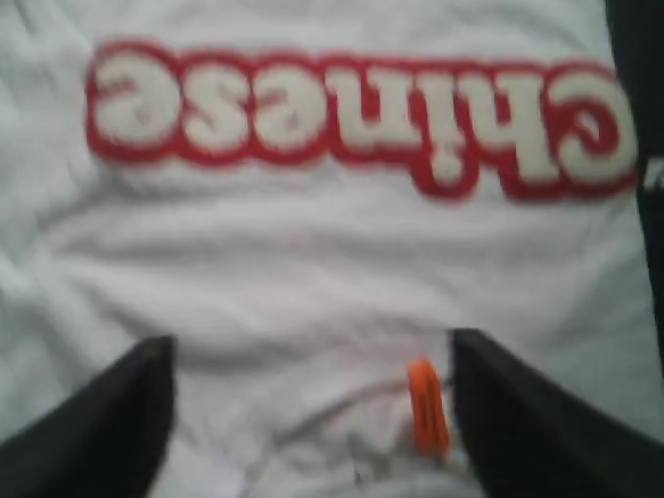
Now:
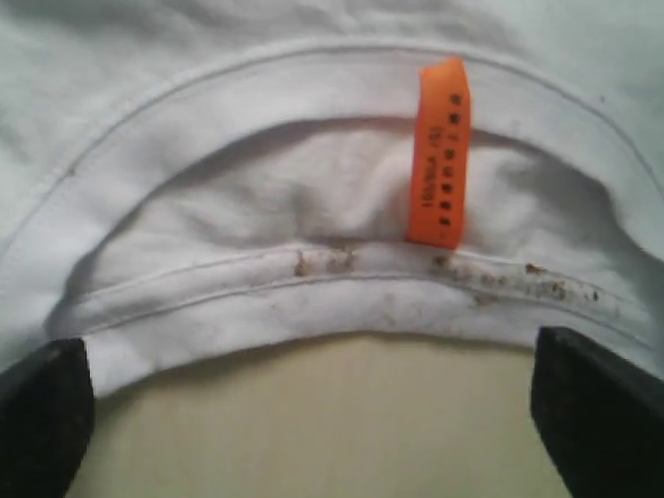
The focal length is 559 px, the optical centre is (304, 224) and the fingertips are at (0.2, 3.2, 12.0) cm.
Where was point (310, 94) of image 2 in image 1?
[344, 380]
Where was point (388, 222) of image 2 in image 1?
[404, 442]
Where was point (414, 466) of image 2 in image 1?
out of view
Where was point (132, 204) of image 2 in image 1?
[259, 461]
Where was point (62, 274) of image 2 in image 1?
out of view
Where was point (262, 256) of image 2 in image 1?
[335, 477]
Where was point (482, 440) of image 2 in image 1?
out of view
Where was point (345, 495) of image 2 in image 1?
out of view
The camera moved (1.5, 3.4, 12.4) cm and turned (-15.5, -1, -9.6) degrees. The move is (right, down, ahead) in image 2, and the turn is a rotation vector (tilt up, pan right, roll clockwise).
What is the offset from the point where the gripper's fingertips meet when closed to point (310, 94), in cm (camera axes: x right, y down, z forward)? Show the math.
In image 1: (344, 380)
Lens distortion: small
Corrected for the turn = (344, 380) rotated by (15.5, 1, 9.6) degrees = (339, 231)
Shift in y = 231 − 94 = 137 px
Pixels from centre = 231 − 224 = 7 px
Depth = (focal length × move down − pixels from centre × move ahead) / shift = (559 × 3.4 − 7 × 12.4) / 137 = (1900.6 − 86.8) / 137 = 1813.8 / 137 = 13.2 cm
Right of the camera = (x − centre x) × depth / focal length = (310 − 304) × 13.2 / 559 = 0.1 cm
Down from the camera = (y − centre y) × depth / focal length = (94 − 224) × 13.2 / 559 = -3.1 cm
Offset = (right, down, depth) − fingertips = (0.1, -3.1, 13.2) − (0.2, 3.2, 12.0) = (-0.1, -6.3, 1.2) cm
If I closed now, would that point be between the fingertips? no
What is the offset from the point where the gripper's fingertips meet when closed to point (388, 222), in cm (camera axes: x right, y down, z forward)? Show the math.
In image 1: (404, 442)
Lens distortion: small
Corrected for the turn = (404, 442) rotated by (15.5, 1, 9.6) degrees = (384, 295)
Shift in y = 295 − 222 = 73 px
Pixels from centre = 295 − 224 = 71 px
Depth = (focal length × move down − pixels from centre × move ahead) / shift = (559 × 3.4 − 71 × 12.4) / 73 = (1900.6 − 880.4) / 73 = 1020.2 / 73 = 14.0 cm
Right of the camera = (x − centre x) × depth / focal length = (388 − 304) × 14.0 / 559 = 2.1 cm
Down from the camera = (y − centre y) × depth / focal length = (222 − 224) × 14.0 / 559 = -0.1 cm
Offset = (right, down, depth) − fingertips = (2.1, -0.1, 14.0) − (0.2, 3.2, 12.0) = (1.9, -3.3, 2.0) cm
If I closed now, would that point be between the fingertips? no
